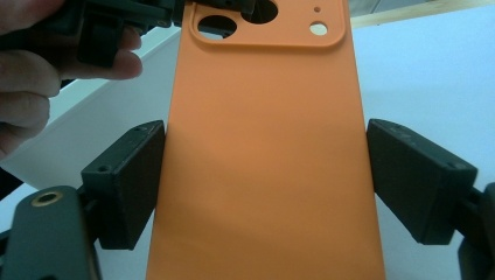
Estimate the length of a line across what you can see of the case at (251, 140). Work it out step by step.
True size ≈ 6.5 cm
Endpoints: (167, 140), (365, 140)
Size in the image = 365 - 167 = 198 px
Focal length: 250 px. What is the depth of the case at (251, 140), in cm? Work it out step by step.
Distance = focal length · true size / size in the image = 250 · 6.5 / 198 = 8.2 cm
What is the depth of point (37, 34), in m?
0.128
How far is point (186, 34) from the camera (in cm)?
10.3
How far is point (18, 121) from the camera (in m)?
0.117
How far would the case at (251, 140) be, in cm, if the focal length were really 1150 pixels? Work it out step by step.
Distance = focal length · true size / size in the image = 1150 · 6.5 / 198 = 37.8 cm
